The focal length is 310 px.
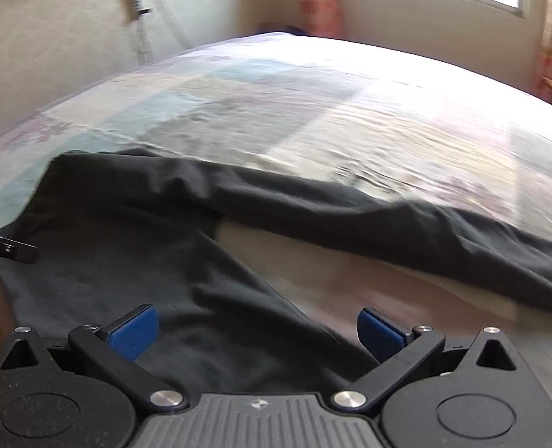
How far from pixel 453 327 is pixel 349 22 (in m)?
2.57

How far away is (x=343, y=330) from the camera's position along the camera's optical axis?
0.22 m

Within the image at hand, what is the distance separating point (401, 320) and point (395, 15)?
248.0 cm

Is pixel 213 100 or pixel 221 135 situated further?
pixel 213 100

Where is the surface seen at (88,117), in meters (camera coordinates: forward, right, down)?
(0.613, -0.440, -0.259)

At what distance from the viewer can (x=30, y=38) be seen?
0.94 meters

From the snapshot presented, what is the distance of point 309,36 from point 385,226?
8.119 ft

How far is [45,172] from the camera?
338 mm

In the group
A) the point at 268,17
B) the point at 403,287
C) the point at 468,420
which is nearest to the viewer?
the point at 468,420

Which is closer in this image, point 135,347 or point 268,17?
point 135,347

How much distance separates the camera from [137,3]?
1325 mm

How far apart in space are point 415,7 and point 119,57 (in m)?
2.07

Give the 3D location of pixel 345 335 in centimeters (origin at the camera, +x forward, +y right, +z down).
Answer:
(21.9, 5.2, 8.3)

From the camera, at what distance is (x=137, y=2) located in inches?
52.18

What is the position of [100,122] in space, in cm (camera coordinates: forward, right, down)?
(57.3, -37.8, -22.6)

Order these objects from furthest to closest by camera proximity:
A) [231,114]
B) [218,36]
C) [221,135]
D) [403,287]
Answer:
[218,36], [231,114], [221,135], [403,287]

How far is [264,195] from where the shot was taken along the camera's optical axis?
0.29 m

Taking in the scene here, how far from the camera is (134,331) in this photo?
98 mm

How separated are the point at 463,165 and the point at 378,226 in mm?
260

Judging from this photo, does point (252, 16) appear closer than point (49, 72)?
No

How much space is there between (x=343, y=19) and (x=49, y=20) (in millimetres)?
2095

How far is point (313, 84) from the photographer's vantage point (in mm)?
666

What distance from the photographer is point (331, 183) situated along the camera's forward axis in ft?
1.01
